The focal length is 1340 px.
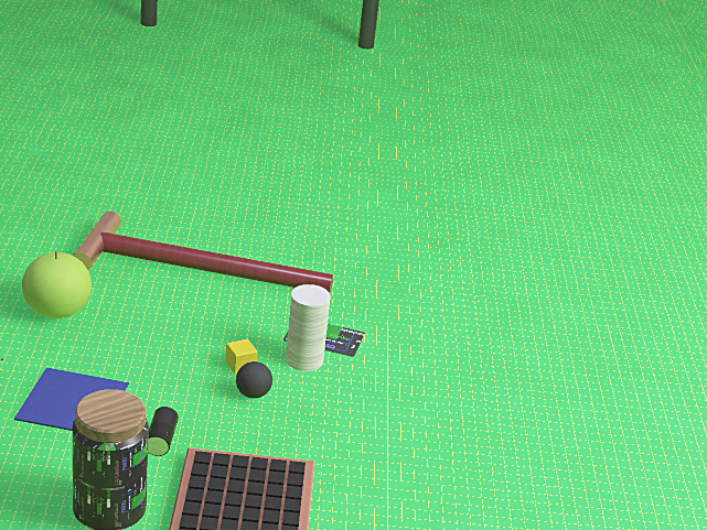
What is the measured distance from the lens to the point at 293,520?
50.29 inches

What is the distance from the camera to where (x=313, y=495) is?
4.384ft

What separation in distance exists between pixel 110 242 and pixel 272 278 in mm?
208

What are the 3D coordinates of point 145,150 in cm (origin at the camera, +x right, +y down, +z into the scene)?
(-30.0, -16.5, 193.1)

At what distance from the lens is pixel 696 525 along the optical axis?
135.7cm

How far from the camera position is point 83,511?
1.251 m

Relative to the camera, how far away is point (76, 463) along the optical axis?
1.229 m

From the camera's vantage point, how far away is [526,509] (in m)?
1.351

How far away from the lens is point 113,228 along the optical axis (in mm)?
1698

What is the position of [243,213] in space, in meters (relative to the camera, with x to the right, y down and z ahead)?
(-0.148, -0.070, 1.805)

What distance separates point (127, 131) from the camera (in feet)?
6.482

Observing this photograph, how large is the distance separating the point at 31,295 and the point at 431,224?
0.574 metres

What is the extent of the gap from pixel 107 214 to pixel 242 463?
0.499 m

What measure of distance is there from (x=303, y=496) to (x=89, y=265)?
0.478 m

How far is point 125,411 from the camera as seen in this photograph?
122.2 centimetres

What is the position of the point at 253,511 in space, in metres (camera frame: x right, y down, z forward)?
(-0.096, 0.236, 1.282)
